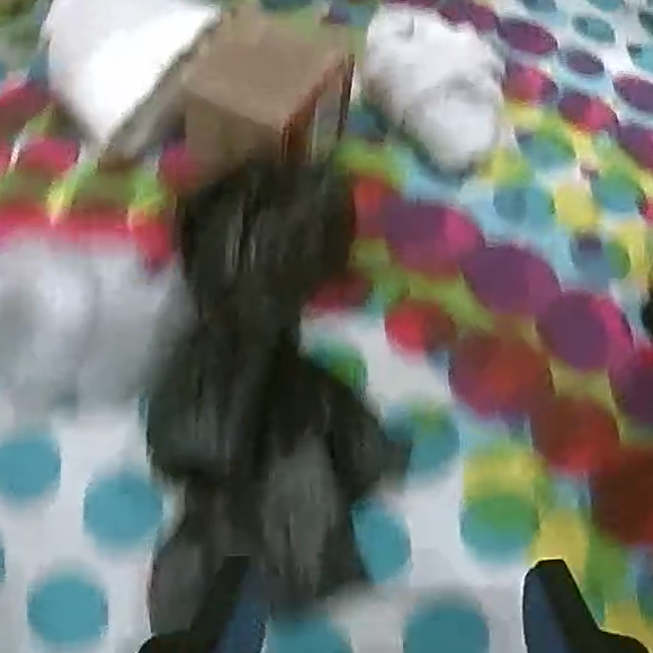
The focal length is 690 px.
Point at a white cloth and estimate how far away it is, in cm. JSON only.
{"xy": [431, 71], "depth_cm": 22.6}
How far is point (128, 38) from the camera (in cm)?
20.0
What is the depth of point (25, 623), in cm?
16.4
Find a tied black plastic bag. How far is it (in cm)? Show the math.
Position in the image: (275, 447)
Edges: (151, 397), (359, 395)
Apparent size = sqrt((359 - 151)^2 + (397 - 395)^2) = 208 px
Actual size ≈ 5.4 cm
Depth = focal length * actual size / apparent size = 690 * 5.4 / 208 = 17.9 cm
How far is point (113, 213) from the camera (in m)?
0.219
